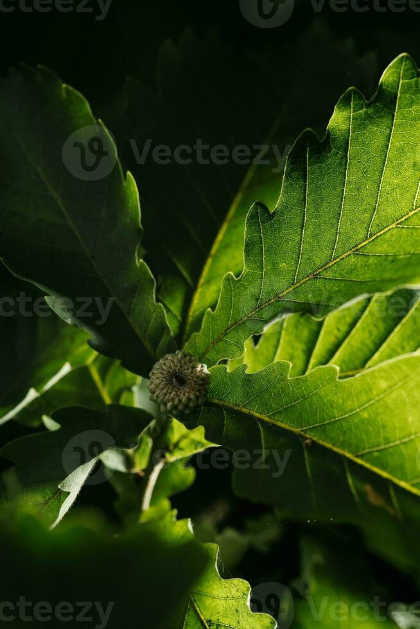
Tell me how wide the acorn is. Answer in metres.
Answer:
0.018
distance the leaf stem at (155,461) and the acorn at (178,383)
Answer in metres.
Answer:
0.047
